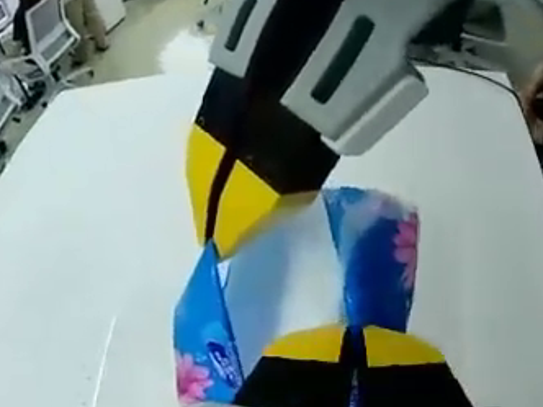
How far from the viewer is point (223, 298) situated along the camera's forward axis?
127mm

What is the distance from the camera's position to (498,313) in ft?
0.997

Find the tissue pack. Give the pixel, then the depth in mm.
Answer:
(373, 255), 119 mm

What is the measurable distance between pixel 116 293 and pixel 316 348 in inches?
16.93

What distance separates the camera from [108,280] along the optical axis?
458 mm

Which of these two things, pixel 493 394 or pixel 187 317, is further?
pixel 493 394

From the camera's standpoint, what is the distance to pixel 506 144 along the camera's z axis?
422 millimetres

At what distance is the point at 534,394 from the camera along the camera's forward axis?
0.786 ft

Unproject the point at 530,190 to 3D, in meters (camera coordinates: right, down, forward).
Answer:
(0.345, -0.010, 0.370)

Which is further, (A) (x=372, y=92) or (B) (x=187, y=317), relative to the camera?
(B) (x=187, y=317)

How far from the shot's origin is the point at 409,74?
0.248ft

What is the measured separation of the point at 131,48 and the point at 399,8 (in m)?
3.275

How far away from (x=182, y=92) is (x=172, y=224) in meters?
0.326

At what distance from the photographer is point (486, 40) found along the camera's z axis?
1183mm

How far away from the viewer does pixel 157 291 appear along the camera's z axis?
430mm

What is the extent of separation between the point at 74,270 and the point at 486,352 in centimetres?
57.2

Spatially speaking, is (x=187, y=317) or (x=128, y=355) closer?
(x=187, y=317)

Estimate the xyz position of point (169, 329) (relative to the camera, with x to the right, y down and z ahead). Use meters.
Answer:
(-0.132, 0.154, 0.396)
